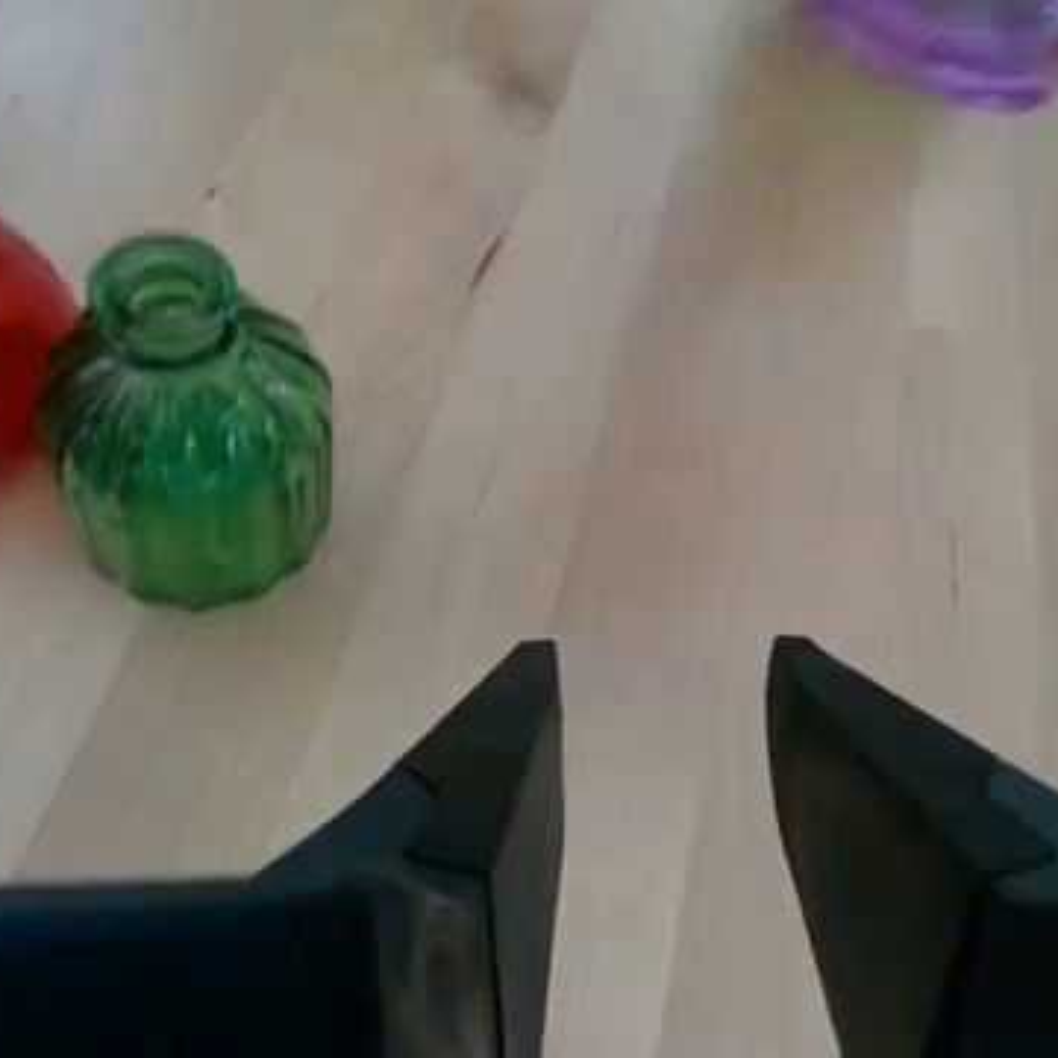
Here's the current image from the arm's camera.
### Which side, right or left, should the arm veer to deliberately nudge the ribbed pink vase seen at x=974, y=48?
right

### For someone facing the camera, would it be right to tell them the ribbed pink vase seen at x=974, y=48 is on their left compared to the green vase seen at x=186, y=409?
yes

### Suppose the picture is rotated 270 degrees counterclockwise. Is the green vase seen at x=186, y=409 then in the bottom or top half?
top

